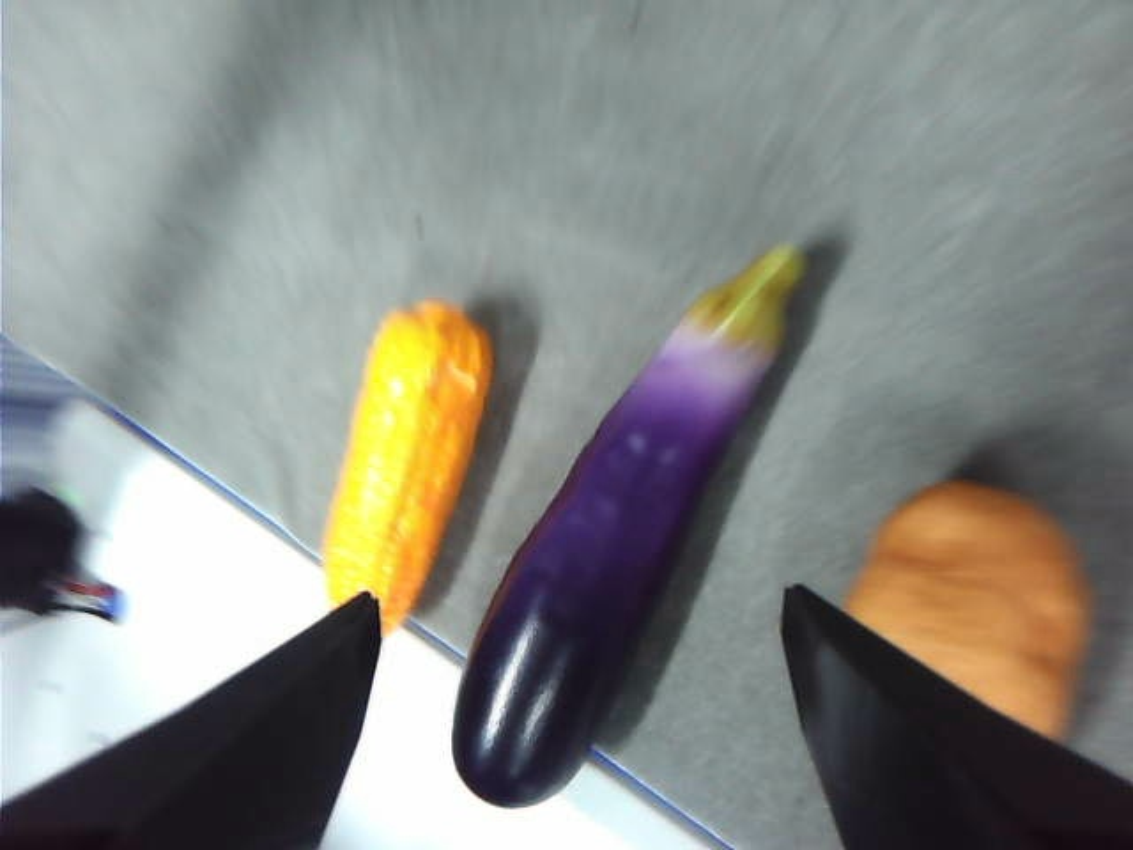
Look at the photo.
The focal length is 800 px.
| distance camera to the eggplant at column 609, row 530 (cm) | 24.9 |
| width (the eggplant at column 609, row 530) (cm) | 4.2 |
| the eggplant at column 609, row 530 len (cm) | 17.8 |
